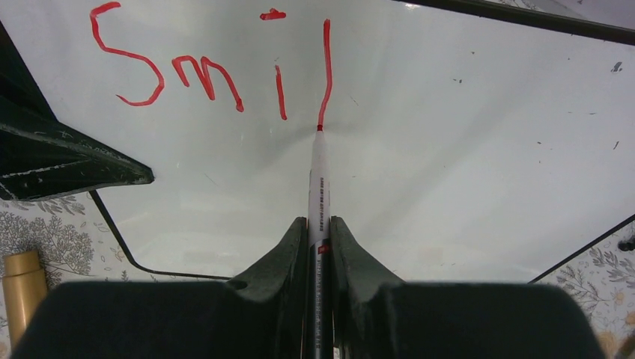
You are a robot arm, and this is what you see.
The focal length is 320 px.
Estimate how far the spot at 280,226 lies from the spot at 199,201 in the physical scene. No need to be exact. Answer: 0.07 metres
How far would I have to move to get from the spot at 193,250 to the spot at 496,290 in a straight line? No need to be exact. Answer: 0.30 metres
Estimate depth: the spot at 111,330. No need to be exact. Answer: 0.03 metres
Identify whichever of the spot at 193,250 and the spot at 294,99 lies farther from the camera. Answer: The spot at 193,250
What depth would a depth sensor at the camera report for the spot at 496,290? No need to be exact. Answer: 0.03 metres
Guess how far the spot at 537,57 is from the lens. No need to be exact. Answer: 0.15 metres
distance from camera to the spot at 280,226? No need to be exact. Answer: 0.26 metres
